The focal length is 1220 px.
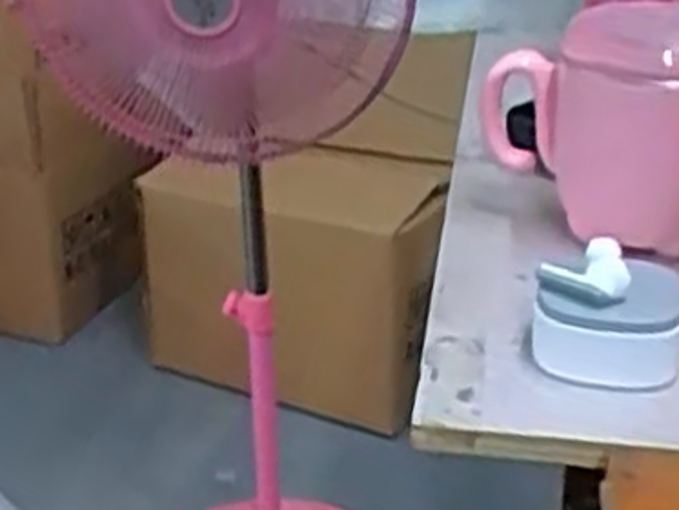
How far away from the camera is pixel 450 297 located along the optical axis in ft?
1.702

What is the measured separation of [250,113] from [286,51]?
6.3 centimetres

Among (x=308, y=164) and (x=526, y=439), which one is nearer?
(x=526, y=439)

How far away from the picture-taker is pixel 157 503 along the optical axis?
163.9cm

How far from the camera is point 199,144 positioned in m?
1.132

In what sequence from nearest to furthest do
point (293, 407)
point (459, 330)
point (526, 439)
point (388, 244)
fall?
1. point (526, 439)
2. point (459, 330)
3. point (388, 244)
4. point (293, 407)

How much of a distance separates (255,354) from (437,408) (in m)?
0.856

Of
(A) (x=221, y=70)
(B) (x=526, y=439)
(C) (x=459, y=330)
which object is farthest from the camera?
(A) (x=221, y=70)

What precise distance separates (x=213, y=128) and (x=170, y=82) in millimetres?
60

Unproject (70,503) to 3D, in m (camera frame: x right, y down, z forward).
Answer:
(-0.384, 0.355, 1.723)

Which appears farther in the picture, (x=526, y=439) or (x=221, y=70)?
(x=221, y=70)

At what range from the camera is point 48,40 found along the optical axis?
1.049 meters

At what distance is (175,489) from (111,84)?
72.0 cm

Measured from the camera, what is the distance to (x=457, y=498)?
1.514 m

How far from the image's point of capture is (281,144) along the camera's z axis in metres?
1.093

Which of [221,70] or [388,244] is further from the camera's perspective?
[388,244]

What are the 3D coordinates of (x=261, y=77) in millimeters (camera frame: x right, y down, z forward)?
(-69, -156, 1070)

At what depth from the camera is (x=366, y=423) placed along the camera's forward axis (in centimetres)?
165.9

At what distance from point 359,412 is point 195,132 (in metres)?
0.670

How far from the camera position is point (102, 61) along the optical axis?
3.545ft

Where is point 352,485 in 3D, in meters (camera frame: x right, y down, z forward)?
(0.015, 0.298, 1.605)

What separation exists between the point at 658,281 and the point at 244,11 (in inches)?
24.55

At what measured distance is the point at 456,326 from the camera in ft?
1.612
